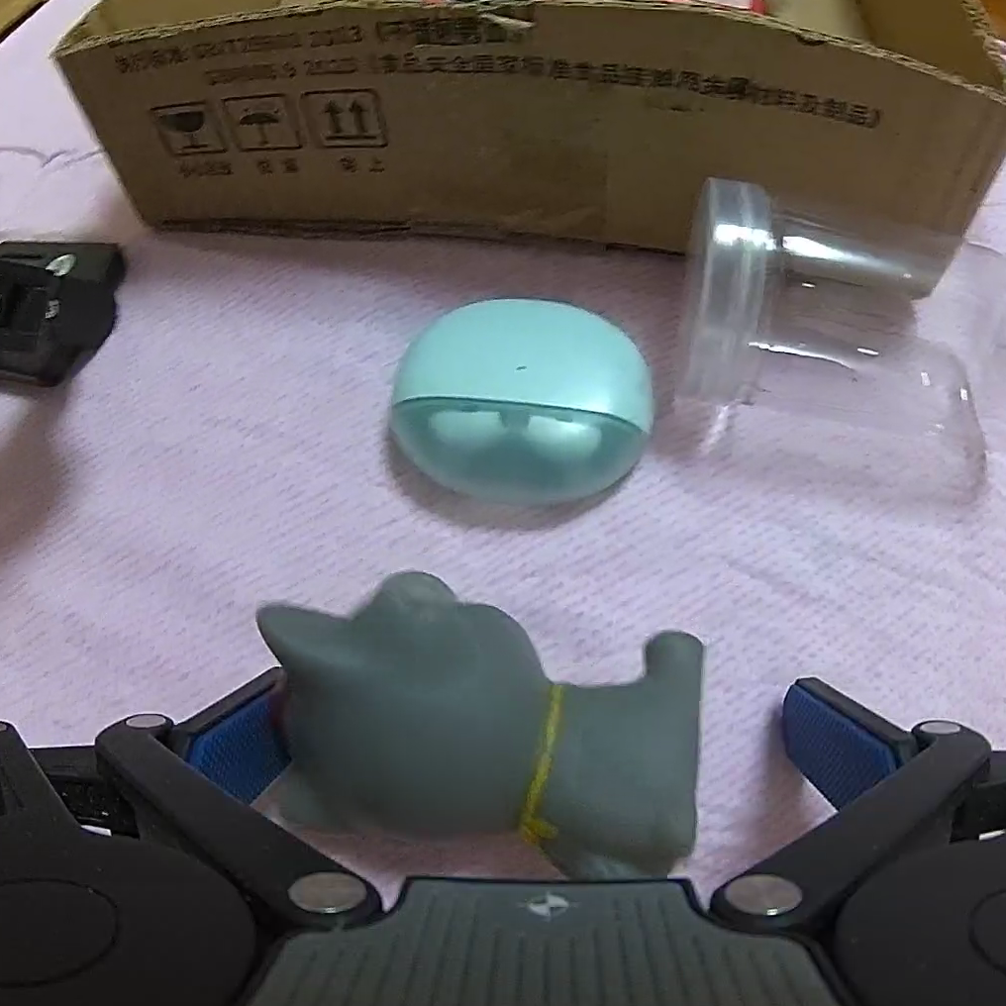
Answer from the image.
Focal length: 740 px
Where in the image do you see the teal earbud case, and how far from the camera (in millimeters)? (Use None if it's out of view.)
x=524, y=400, 157 millimeters
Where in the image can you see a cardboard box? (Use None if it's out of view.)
x=573, y=138
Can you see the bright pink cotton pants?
No
